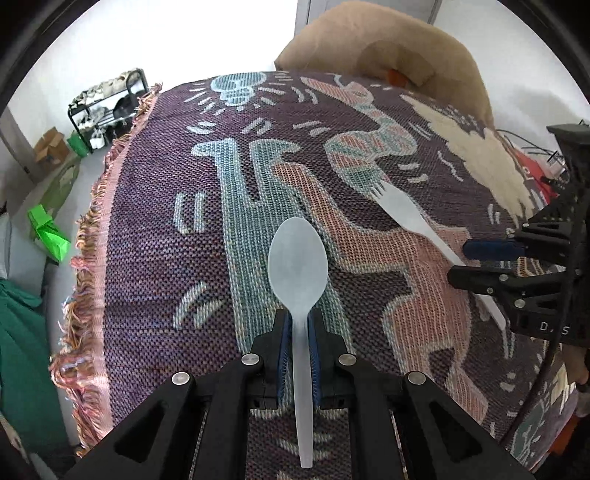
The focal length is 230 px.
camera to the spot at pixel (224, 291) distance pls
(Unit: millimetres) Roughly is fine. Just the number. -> 135
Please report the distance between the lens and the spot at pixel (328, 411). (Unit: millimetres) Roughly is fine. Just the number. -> 112
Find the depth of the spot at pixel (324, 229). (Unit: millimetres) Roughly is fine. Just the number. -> 157
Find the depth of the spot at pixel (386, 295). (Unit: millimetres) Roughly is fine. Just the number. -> 143
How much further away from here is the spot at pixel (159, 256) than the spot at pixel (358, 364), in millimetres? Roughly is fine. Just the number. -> 63
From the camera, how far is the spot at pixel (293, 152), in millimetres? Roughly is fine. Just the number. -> 185
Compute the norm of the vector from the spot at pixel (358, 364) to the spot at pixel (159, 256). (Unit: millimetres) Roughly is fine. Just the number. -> 140
